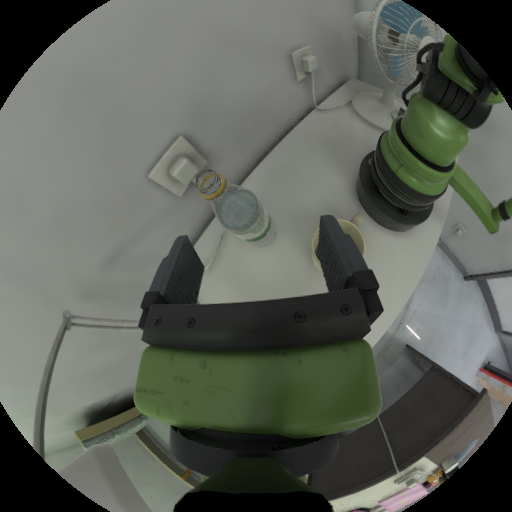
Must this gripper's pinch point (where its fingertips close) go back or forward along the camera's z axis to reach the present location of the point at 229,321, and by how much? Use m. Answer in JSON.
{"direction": "back", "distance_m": 0.067}

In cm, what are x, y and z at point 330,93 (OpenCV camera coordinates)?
(24.8, -54.1, 37.6)

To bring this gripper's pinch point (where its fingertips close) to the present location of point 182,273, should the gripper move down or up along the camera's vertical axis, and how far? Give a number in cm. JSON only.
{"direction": "down", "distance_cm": 2.1}

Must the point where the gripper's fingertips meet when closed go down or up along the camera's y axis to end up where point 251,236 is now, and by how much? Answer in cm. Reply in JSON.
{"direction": "up", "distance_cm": 2.1}

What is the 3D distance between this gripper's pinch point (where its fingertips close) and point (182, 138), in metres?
0.23

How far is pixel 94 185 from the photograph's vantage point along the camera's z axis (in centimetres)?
16.1

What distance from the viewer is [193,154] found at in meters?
0.26

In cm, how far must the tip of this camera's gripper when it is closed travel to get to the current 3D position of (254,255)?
23.3

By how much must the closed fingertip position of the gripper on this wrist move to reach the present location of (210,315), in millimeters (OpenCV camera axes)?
(-18, 33, -64)

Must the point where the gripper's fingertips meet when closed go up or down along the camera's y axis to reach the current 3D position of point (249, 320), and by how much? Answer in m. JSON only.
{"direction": "down", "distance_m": 0.033}

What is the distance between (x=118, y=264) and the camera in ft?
0.91

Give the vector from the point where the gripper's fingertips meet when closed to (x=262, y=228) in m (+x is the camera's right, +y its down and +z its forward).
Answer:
(0.011, -0.033, 0.136)

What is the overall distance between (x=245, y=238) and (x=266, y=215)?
0.161 ft

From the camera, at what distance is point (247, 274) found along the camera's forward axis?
36.2cm

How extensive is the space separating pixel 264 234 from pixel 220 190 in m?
0.13

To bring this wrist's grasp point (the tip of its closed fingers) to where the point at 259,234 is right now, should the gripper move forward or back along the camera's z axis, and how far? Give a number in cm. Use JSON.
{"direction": "forward", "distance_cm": 14.5}

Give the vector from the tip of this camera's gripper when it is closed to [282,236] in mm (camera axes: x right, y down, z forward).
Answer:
(54, -30, 220)

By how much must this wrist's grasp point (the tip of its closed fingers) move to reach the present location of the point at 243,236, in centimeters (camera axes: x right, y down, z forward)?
(-1.8, -2.1, 13.5)

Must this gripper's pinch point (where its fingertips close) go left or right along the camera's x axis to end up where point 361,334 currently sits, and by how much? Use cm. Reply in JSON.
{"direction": "right", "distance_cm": 3.8}
